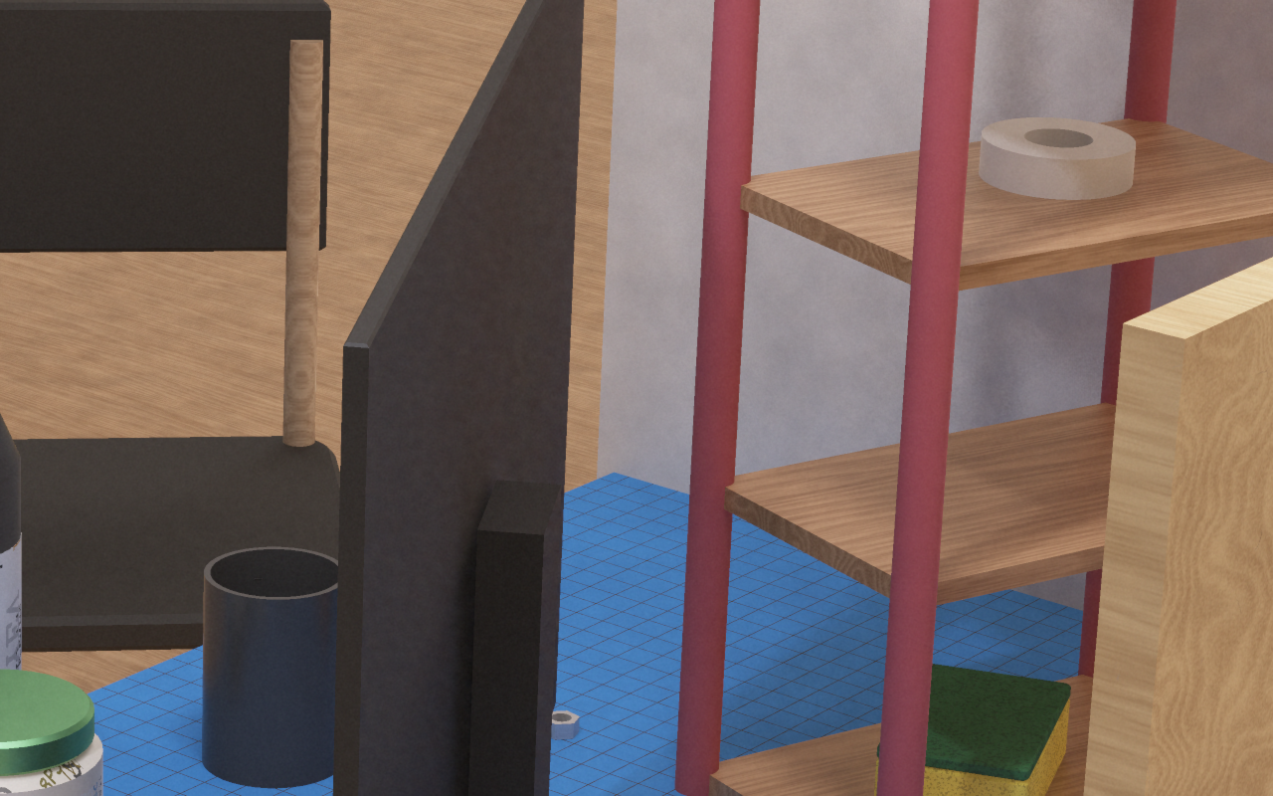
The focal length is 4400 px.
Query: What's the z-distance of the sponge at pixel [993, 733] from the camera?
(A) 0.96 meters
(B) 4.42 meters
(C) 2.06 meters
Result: C
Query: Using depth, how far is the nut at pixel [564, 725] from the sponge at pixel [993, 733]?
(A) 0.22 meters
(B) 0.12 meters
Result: A
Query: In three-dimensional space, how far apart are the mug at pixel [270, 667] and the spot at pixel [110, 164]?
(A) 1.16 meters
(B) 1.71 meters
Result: B
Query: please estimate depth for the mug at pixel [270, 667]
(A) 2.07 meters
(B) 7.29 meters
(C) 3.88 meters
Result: A
